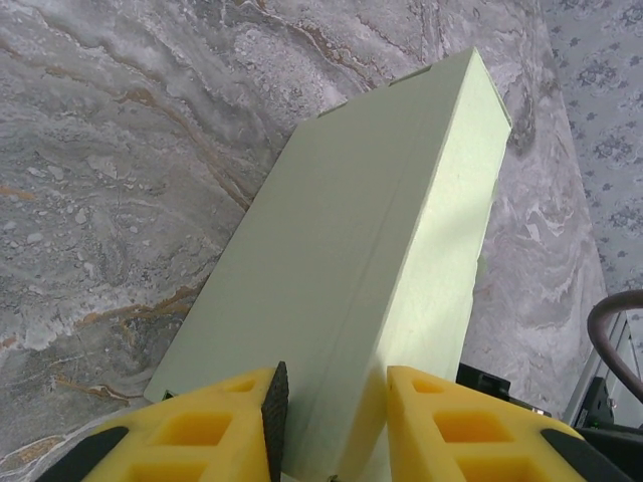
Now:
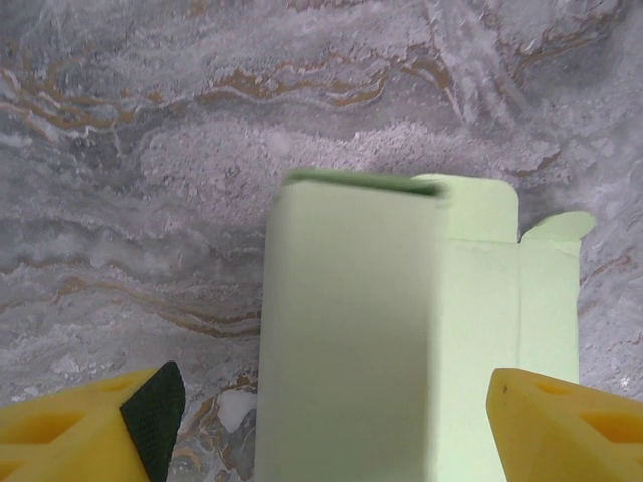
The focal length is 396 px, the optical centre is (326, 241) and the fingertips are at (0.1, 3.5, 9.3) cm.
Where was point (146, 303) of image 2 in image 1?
[201, 151]
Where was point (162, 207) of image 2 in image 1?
[240, 83]
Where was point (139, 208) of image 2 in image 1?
[222, 71]
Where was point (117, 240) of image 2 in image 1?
[196, 84]
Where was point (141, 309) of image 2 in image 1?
[195, 154]
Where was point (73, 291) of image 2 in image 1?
[141, 102]
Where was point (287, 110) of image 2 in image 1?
[340, 77]
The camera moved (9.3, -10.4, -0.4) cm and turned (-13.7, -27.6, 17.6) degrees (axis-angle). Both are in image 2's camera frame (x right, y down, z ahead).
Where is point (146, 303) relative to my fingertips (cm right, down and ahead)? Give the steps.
In image 1: (201, 151)
Lens distortion: small
With the camera's turn undone = (201, 151) rotated by (13.7, 27.6, -17.6) degrees = (355, 66)
Disparity in y = 66 - 303 = -237 px
Pixels from centre = 66 - 241 = -175 px
Depth = (focal length · move down - pixels from centre · move ahead) / disparity = (396 · (-10.4) - (-175) · (-0.4)) / (-237) = (-4118.4 - 70) / (-237) = -4188.4 / (-237) = 17.7 cm
Right of the camera = (x - centre x) · depth / focal length = (146 - 326) · 17.7 / 396 = -8.0 cm
Down from the camera = (y - centre y) · depth / focal length = (303 - 241) · 17.7 / 396 = 2.8 cm
From the fingertips = (right, down, depth) - fingertips = (-8.0, 2.8, 17.7) - (0.1, 3.5, 9.3) = (-8.1, -0.7, 8.4) cm
Would closing now pinch that exact spot? no
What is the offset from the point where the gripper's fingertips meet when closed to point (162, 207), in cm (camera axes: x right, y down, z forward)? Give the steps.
In image 1: (240, 83)
Lens distortion: small
With the camera's turn undone = (240, 83) rotated by (13.7, 27.6, -17.6) degrees = (368, -28)
Disparity in y = -28 - 207 = -235 px
Pixels from centre = -28 - 241 = -269 px
Depth = (focal length · move down - pixels from centre · move ahead) / disparity = (396 · (-10.4) - (-269) · (-0.4)) / (-235) = (-4118.4 - 107.6) / (-235) = -4226 / (-235) = 18.0 cm
Right of the camera = (x - centre x) · depth / focal length = (162 - 326) · 18.0 / 396 = -7.5 cm
Down from the camera = (y - centre y) · depth / focal length = (207 - 241) · 18.0 / 396 = -1.5 cm
From the fingertips = (right, down, depth) - fingertips = (-7.5, -1.5, 18.0) - (0.1, 3.5, 9.3) = (-7.6, -5.0, 8.7) cm
Would closing now pinch that exact spot? no
